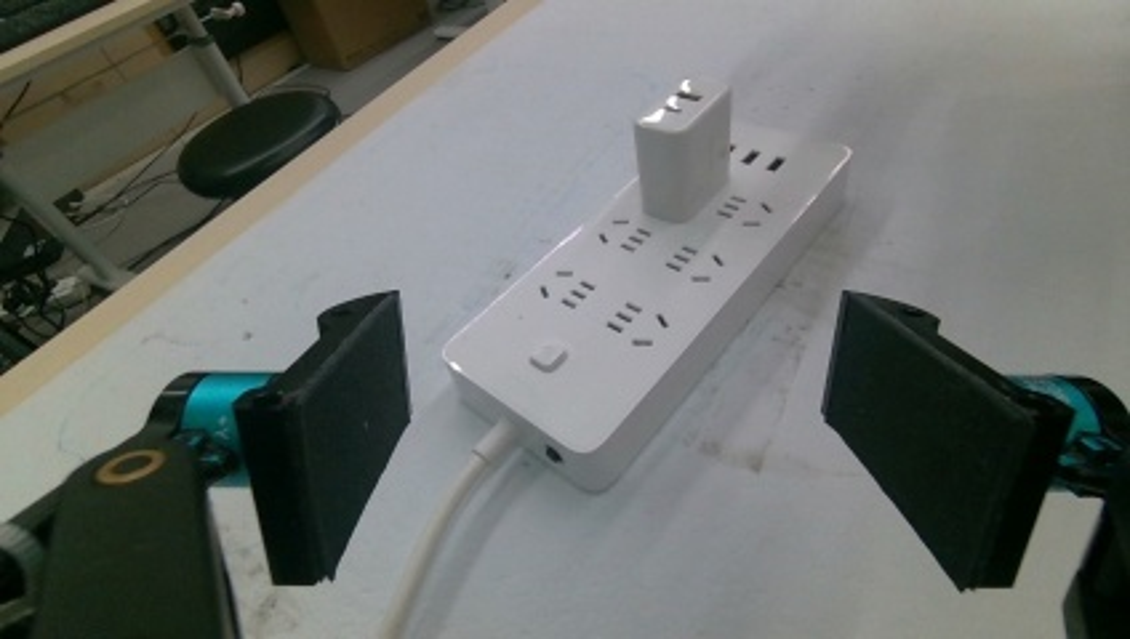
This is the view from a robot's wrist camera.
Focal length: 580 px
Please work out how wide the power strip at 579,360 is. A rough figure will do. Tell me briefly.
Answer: Close to 9 cm.
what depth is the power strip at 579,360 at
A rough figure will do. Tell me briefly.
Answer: Roughly 23 cm from the viewpoint.
